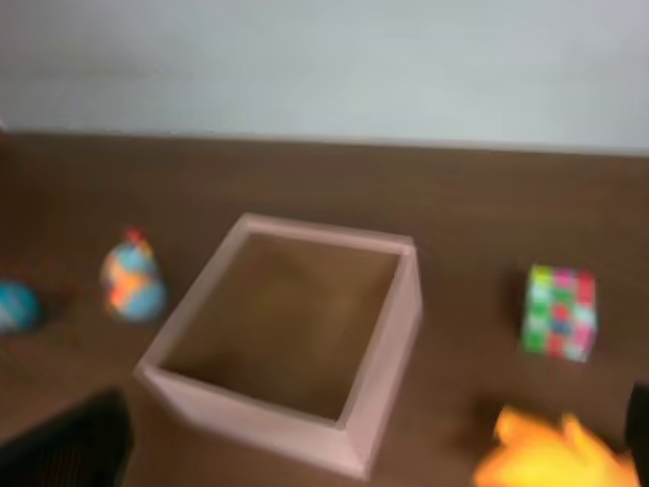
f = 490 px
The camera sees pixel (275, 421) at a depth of 38 cm.
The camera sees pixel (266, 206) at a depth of 70 cm.
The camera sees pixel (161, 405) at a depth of 51 cm.
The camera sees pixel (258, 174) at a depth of 75 cm.
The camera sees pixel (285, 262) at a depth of 55 cm.
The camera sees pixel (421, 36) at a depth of 61 cm.
